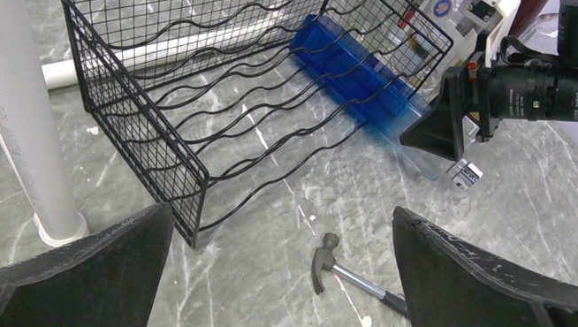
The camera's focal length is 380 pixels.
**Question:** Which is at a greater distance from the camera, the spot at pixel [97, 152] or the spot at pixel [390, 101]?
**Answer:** The spot at pixel [390, 101].

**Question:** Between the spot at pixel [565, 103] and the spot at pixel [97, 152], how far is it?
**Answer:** ~465 mm.

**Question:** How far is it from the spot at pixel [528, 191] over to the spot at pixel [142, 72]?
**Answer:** ~589 mm.

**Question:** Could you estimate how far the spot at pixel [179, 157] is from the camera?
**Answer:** ~297 mm.

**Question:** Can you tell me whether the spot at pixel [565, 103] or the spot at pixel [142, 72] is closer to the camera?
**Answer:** The spot at pixel [565, 103].

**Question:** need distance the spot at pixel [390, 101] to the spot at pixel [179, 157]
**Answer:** ~333 mm.

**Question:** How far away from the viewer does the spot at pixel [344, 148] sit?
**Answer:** ~514 mm.

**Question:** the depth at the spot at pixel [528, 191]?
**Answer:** ~586 mm.

